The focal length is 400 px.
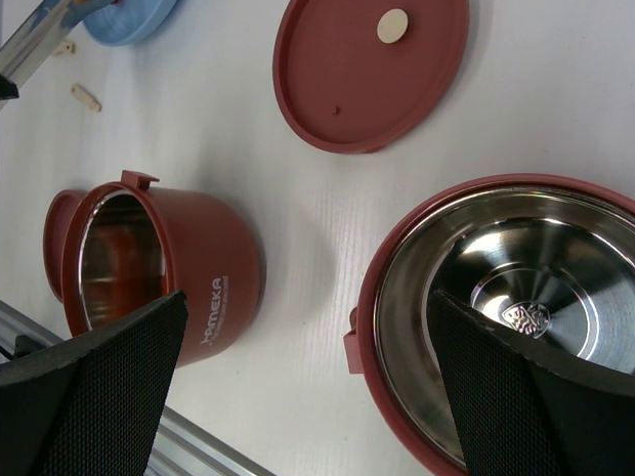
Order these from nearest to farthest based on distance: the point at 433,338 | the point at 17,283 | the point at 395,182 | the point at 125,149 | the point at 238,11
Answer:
the point at 433,338, the point at 395,182, the point at 238,11, the point at 125,149, the point at 17,283

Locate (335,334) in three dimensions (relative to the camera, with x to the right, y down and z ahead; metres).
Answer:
(0.013, 0.070, 0.292)

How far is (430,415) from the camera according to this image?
20.8 centimetres

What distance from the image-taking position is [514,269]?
0.717 ft

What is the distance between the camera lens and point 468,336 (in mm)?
112

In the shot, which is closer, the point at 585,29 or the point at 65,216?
the point at 585,29

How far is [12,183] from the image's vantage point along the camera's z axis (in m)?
0.616

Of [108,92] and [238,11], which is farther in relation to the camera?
[108,92]

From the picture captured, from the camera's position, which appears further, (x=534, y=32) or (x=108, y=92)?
(x=108, y=92)

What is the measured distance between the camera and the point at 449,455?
0.191m

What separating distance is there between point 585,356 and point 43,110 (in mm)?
671

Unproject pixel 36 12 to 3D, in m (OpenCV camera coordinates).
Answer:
(-0.249, -0.199, 0.352)

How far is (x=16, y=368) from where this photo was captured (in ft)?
0.257

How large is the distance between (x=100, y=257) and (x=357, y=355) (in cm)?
24.6

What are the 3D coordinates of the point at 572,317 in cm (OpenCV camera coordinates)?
(13.0, 4.1, 20.4)

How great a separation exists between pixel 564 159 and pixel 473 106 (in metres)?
0.059

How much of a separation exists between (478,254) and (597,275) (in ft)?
0.186

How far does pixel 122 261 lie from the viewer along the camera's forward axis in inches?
13.75

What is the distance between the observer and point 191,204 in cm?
29.2

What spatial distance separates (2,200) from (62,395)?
0.737m

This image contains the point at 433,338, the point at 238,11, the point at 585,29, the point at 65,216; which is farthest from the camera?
the point at 65,216

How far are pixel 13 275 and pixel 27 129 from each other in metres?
0.228

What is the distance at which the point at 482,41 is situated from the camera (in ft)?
0.770
